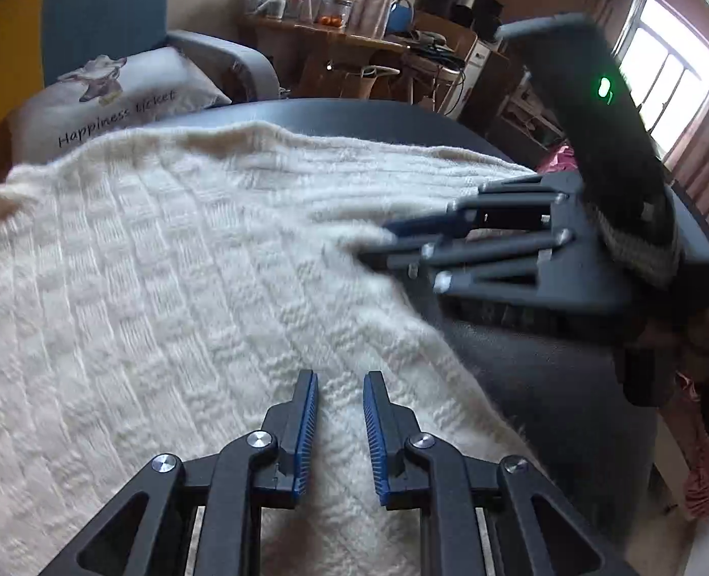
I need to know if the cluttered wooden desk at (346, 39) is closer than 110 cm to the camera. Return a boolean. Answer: True
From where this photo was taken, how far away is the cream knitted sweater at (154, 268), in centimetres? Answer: Approximately 12.9 cm.
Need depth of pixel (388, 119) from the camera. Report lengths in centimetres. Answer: Approximately 35.7 cm.
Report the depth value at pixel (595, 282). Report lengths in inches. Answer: Approximately 3.0 in.
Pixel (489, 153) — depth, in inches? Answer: Approximately 16.0 in.
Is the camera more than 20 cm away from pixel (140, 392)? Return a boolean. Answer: False
